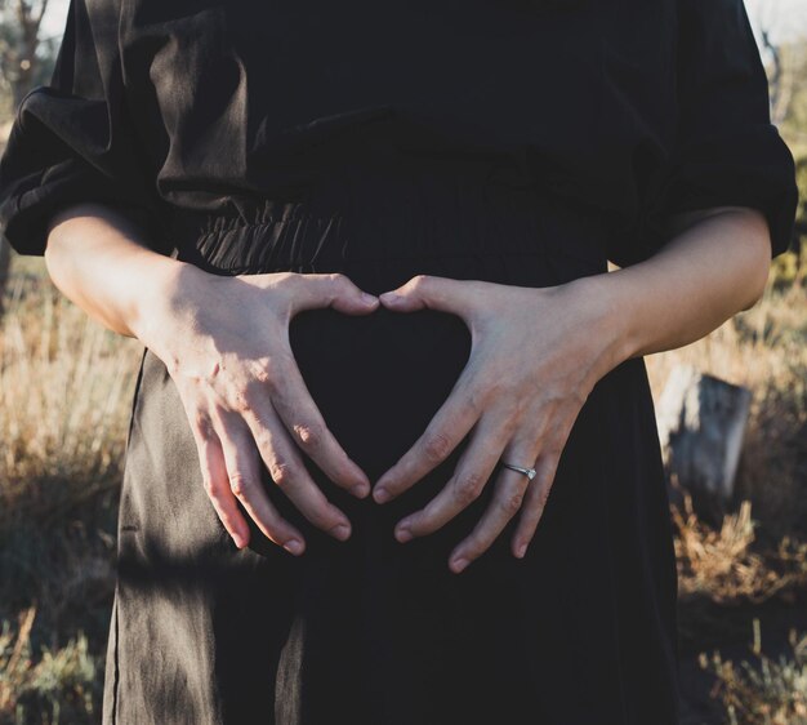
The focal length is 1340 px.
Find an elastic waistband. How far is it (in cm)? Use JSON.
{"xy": [391, 218], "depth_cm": 82.4}
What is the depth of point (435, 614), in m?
0.770
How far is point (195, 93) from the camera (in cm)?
84.1
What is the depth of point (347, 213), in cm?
82.6
